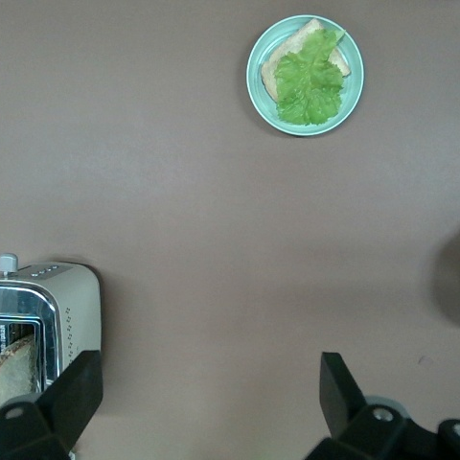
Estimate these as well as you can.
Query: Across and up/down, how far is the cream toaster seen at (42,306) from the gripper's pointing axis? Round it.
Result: Left: 25 centimetres, down: 7 centimetres.
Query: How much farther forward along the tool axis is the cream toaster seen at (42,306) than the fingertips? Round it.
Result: 33 centimetres.
